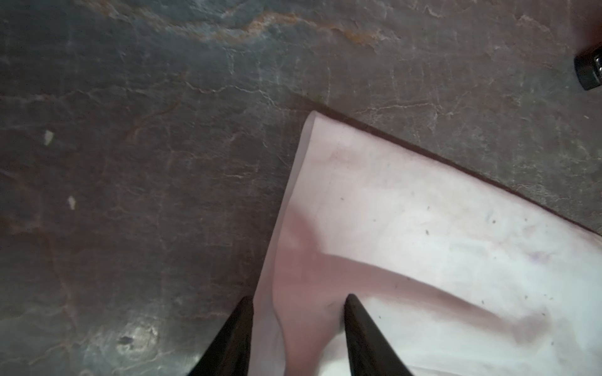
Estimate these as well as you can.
What's the depth of the point at 231,71 in this frame? Answer: about 116 millimeters
What's the depth of the point at 135,328 in this frame? Answer: about 99 millimeters
What's the depth of the point at 113,215 in this frame? Answer: about 100 millimeters
What's the depth of the point at 440,120 in this frame? Answer: about 148 millimeters
